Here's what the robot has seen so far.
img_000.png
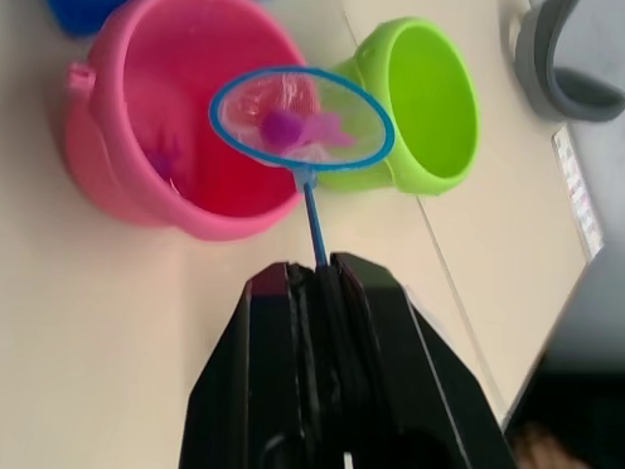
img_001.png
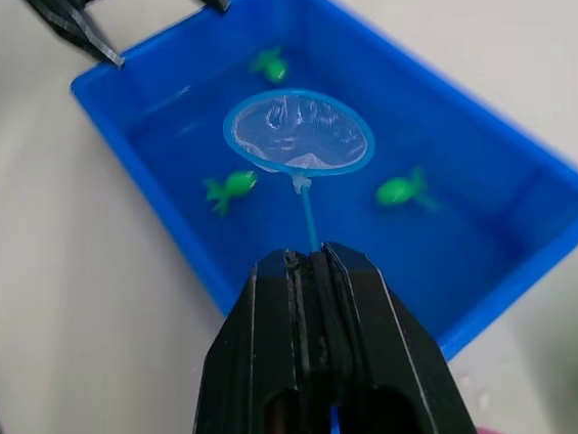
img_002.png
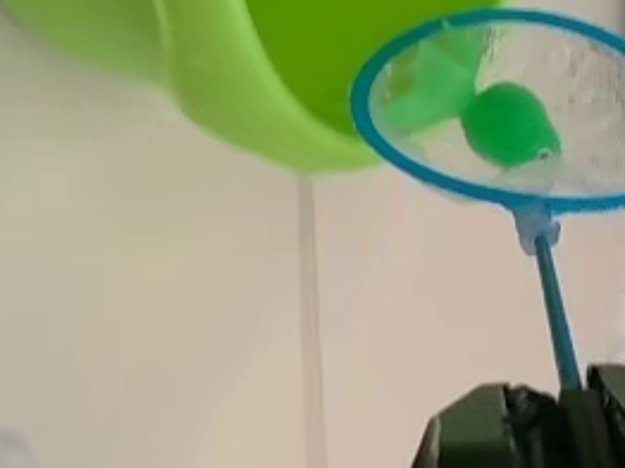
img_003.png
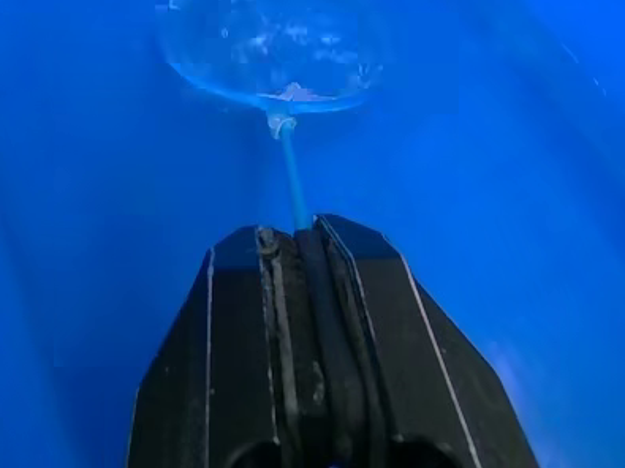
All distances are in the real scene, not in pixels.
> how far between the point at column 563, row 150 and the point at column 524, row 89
Around 2.0 centimetres.
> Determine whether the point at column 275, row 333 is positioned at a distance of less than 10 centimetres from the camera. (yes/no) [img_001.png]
Yes.
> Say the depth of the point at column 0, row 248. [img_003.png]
Close to 14.3 centimetres.
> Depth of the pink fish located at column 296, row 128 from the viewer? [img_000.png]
That's 19.8 centimetres.
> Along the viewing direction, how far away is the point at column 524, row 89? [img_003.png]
The point at column 524, row 89 sits about 17.2 centimetres away.
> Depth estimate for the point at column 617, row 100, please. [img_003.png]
16.3 centimetres from the camera.
